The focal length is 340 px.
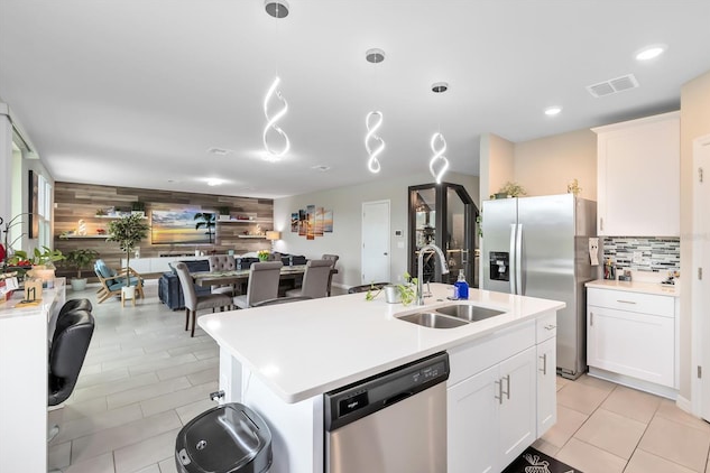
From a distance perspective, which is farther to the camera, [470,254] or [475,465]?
[470,254]

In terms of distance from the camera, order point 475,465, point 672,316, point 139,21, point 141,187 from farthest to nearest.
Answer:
point 141,187
point 672,316
point 139,21
point 475,465

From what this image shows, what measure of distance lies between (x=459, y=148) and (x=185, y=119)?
340cm

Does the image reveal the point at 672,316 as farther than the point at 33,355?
Yes

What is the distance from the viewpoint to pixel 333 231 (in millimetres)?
8706

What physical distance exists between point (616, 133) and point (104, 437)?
15.7 feet

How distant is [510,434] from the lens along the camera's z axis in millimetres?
1812

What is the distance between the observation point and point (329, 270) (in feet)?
16.0

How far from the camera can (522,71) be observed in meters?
2.50

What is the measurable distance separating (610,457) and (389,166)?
4.72 metres

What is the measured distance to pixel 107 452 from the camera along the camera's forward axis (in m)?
2.09

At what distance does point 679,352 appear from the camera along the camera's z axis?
2.69 meters

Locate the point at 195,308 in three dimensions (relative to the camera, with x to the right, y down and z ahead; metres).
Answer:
(-2.01, 0.91, 4.32)

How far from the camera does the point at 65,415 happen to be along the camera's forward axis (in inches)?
98.2

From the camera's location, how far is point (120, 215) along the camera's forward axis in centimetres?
854

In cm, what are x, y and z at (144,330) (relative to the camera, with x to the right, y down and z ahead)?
(-283, 126, 459)

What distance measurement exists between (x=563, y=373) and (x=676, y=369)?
2.68ft

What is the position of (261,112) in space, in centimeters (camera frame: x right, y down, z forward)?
(-92, -122, 337)

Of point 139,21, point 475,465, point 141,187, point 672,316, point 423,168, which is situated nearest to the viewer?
point 475,465

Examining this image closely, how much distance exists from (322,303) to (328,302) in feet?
0.17

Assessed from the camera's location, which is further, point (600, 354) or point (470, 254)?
point (470, 254)

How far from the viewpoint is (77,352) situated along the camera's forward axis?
1968mm

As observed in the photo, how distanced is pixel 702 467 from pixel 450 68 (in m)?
2.91
